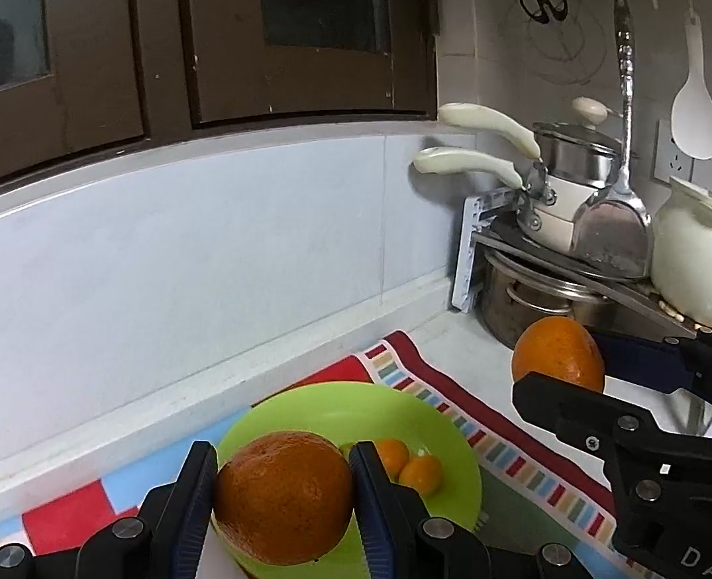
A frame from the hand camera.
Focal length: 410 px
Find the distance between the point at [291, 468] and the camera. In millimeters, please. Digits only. 94
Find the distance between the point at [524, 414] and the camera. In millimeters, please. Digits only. 131
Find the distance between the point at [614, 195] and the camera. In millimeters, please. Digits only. 370
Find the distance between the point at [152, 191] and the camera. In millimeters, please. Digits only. 258
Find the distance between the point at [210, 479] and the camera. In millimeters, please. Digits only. 96
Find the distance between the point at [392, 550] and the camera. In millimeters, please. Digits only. 70
